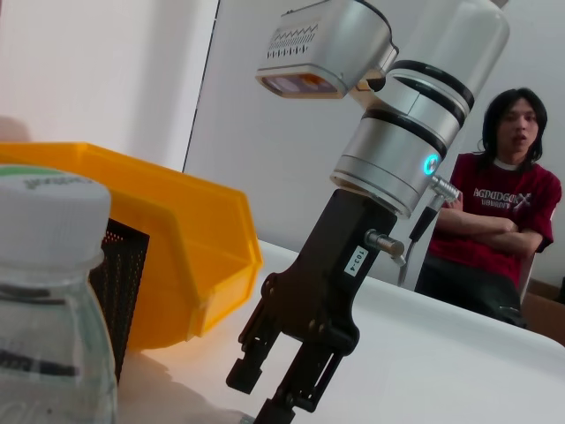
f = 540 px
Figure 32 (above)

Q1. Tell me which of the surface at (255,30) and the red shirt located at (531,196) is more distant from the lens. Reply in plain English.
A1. For the surface at (255,30) versus the red shirt located at (531,196), the deeper object is the red shirt located at (531,196).

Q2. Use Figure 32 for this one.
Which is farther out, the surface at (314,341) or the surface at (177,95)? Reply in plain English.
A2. Of the surface at (314,341) and the surface at (177,95), the more remote from the camera is the surface at (177,95).

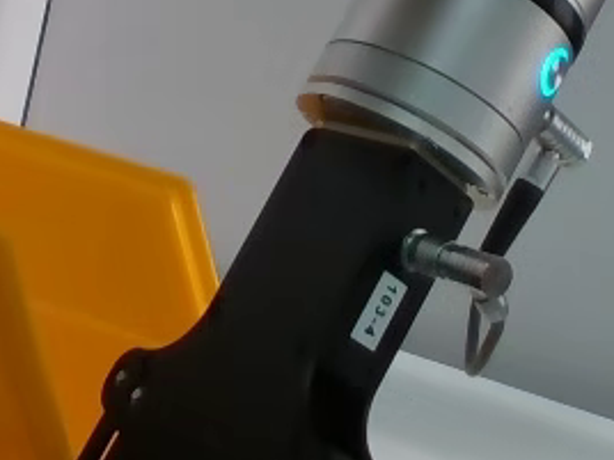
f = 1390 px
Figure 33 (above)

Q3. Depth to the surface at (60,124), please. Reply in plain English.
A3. The distance between the lens and the surface at (60,124) is 85.1 cm.

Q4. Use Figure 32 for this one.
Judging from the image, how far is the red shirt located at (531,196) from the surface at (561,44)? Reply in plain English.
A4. A straight line from the red shirt located at (531,196) to the surface at (561,44) would be 73.2 cm long.

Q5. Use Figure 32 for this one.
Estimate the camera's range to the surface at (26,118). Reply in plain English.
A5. The camera sees the surface at (26,118) at a depth of 51.2 cm.

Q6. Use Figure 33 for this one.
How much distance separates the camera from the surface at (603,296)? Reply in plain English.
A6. The image puts the surface at (603,296) at a depth of 80.7 cm.

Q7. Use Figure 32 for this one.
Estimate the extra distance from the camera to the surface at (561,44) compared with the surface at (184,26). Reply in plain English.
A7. Depth-wise, the surface at (561,44) exceeds the surface at (184,26) by 146.7 cm.

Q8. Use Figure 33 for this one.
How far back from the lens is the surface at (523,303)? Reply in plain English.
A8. The image puts the surface at (523,303) at a depth of 81.6 cm.

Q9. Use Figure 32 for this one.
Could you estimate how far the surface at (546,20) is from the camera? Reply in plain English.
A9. Looking through the camera, the surface at (546,20) is about 219.0 cm away.

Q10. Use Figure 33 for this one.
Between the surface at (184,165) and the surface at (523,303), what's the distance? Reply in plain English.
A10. The direct distance between the surface at (184,165) and the surface at (523,303) works out to 21.7 cm.

